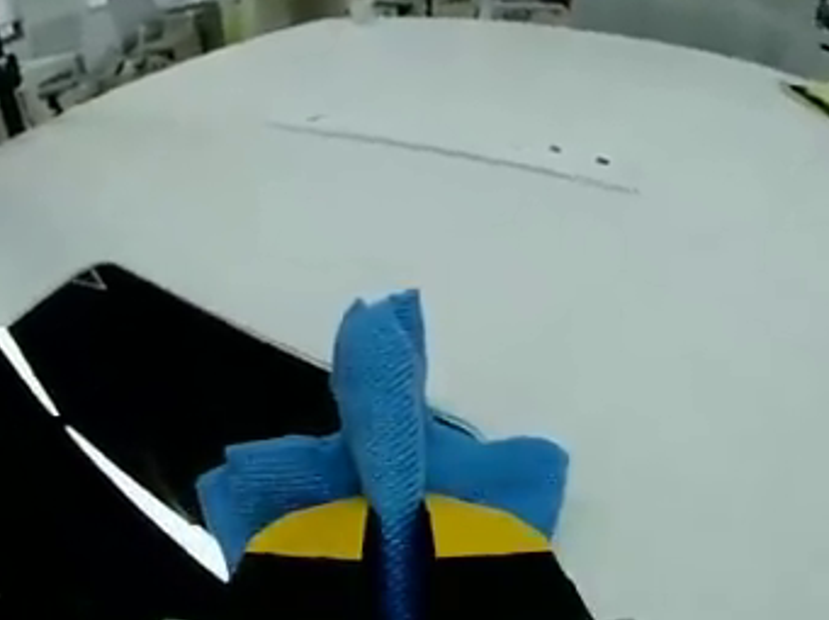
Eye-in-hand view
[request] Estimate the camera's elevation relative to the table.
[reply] 13.1 centimetres.
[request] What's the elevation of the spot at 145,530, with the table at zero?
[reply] 0.0 centimetres.
